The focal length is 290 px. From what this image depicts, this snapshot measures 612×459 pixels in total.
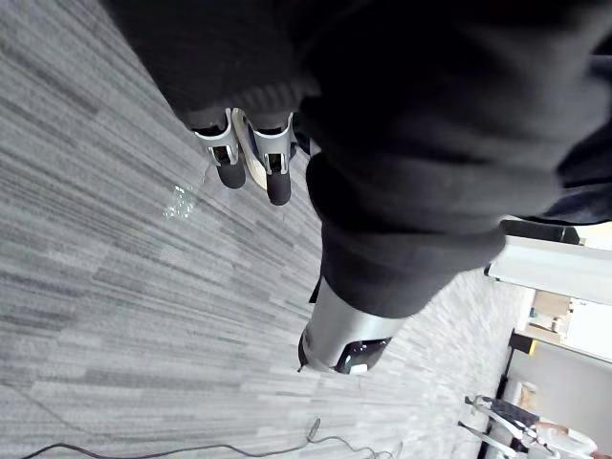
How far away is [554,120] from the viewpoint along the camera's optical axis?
0.043 meters

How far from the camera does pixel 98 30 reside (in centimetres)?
48.7

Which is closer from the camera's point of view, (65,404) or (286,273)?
(65,404)

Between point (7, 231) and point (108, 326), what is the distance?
0.251m

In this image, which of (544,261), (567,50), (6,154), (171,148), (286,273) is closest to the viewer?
(567,50)

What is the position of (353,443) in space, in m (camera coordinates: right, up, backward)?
(0.207, -1.090, -1.555)

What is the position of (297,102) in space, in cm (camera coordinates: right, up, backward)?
(-0.4, 3.0, -6.2)

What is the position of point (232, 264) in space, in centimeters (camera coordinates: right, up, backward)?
(-22.6, -6.6, -79.3)

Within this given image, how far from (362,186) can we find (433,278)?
0.028m

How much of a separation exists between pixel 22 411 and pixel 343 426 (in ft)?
4.247

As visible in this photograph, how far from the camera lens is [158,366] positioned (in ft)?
2.294

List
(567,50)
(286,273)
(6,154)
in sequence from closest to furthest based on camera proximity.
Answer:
(567,50), (6,154), (286,273)

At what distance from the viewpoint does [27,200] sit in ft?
1.561

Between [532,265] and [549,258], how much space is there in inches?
8.57

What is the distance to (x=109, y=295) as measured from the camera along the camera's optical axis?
0.595 m

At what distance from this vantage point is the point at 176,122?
0.613 metres

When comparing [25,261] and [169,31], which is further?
[25,261]

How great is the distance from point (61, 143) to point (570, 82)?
668mm

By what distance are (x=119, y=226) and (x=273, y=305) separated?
19.75 inches

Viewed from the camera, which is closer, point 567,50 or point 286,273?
point 567,50

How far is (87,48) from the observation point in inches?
19.02

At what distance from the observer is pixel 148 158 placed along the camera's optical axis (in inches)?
23.25

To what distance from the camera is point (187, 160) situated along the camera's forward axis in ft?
2.127
